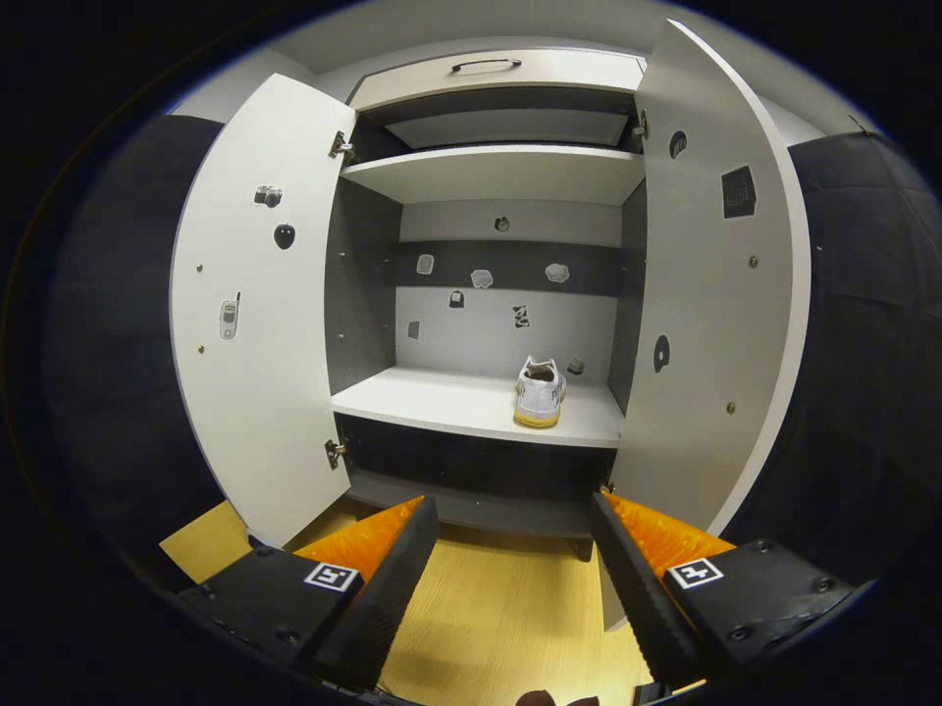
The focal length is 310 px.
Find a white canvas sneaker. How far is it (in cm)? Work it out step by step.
Location: (543, 383)
Edge pixels: (517, 389), (564, 396)
Apparent span = sqrt((564 - 517)^2 + (396 - 389)^2) = 48 px
Physical span ≈ 7.4 cm
Depth = focal length * physical span / apparent span = 310 * 7.4 / 48 = 47.8 cm
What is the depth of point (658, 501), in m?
0.241
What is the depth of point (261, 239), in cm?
26.7
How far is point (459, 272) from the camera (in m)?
0.671
